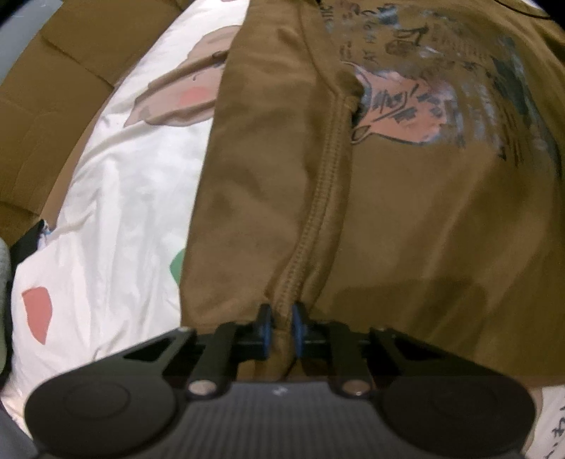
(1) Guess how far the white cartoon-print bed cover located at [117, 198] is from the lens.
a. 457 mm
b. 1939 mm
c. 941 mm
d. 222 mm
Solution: d.
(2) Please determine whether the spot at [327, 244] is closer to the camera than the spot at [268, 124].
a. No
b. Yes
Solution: b.
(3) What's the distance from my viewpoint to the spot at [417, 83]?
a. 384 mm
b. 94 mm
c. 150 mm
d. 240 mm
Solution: c.
